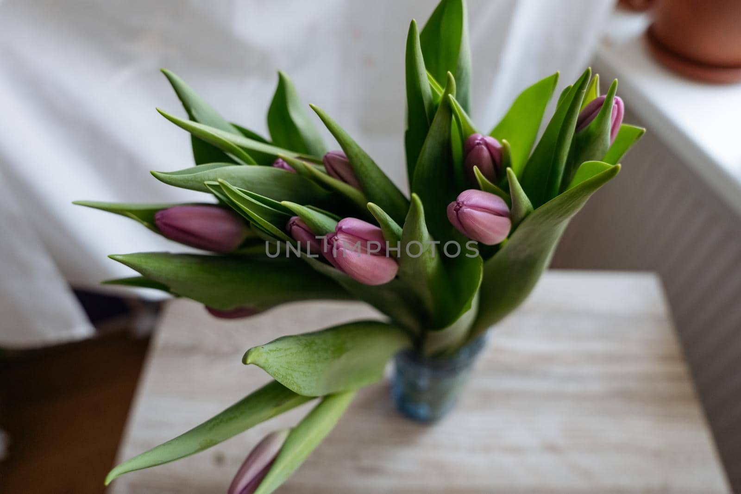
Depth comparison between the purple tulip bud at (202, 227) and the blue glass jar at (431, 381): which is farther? the blue glass jar
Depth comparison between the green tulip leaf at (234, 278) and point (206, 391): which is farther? point (206, 391)
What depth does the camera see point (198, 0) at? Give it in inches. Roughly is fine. 26 in
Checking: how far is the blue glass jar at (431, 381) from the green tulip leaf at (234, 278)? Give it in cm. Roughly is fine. 21 cm
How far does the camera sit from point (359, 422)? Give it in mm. 652 mm
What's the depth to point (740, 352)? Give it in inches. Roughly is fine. 31 in
